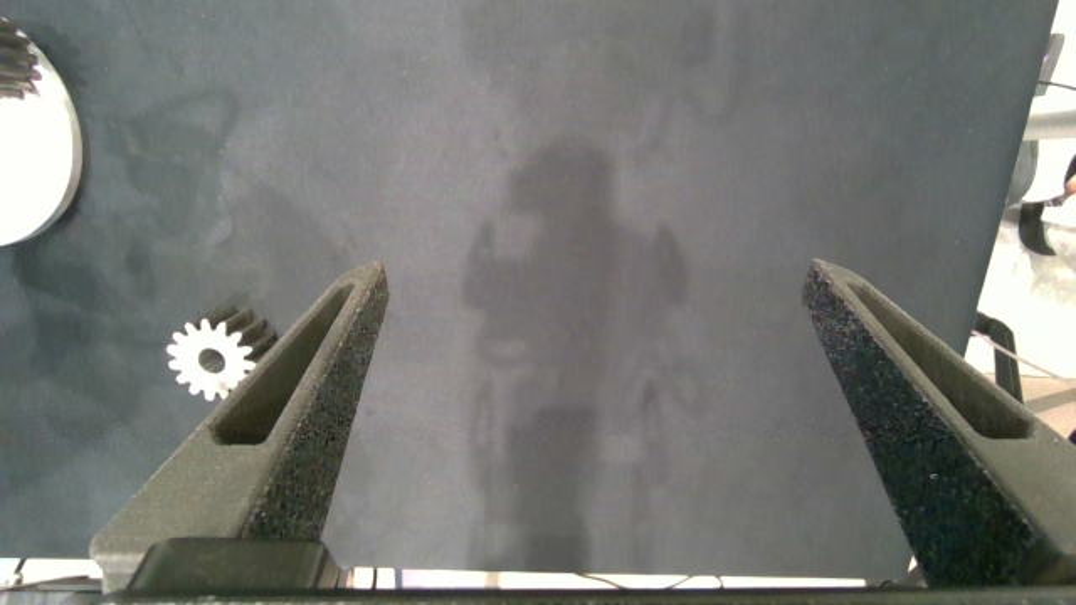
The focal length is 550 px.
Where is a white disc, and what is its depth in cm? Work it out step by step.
Location: (31, 152)
Opposite edges: (42, 52), (42, 232)
Apparent span = 232 - 52 = 180 px
Physical span: about 9.8 cm
Distance = focal length * physical span / apparent span = 550 * 9.8 / 180 = 29.9 cm
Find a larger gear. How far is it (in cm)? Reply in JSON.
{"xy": [212, 357], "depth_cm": 32.4}
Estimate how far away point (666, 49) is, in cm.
29.8
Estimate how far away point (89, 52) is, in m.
0.298
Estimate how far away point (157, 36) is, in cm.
29.6
